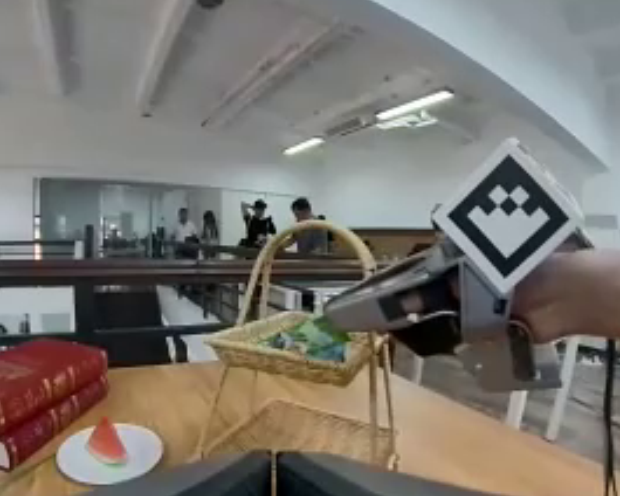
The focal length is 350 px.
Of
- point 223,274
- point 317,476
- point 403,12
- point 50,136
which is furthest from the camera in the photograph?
point 50,136

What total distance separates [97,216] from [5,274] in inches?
200.38

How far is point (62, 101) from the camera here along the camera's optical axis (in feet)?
15.038

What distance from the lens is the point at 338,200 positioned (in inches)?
246.75

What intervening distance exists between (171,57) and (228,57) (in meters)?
0.713

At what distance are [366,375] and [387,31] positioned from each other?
1.618 meters

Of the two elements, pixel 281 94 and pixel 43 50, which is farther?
pixel 281 94

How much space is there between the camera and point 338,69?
169.30 inches

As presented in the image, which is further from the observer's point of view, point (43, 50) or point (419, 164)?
point (419, 164)

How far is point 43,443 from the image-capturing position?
0.384 m

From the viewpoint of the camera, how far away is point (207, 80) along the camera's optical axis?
470.1cm

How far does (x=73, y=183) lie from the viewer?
16.117 feet

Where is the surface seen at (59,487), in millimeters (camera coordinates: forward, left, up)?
(316, 307, -298)

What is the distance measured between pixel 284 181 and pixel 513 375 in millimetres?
6208

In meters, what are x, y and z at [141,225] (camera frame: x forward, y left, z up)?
(5.419, 2.749, 0.405)

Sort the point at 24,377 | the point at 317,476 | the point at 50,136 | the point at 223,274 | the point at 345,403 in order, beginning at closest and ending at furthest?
the point at 317,476 → the point at 24,377 → the point at 345,403 → the point at 223,274 → the point at 50,136

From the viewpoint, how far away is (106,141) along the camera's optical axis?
16.559 feet

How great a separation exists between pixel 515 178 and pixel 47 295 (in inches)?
229.68

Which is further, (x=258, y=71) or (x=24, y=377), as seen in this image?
(x=258, y=71)

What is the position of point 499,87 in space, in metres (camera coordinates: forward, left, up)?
(2.123, -1.233, 1.043)

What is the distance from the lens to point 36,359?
1.584ft

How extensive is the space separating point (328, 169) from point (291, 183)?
71.1 cm

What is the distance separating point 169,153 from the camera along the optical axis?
18.382ft
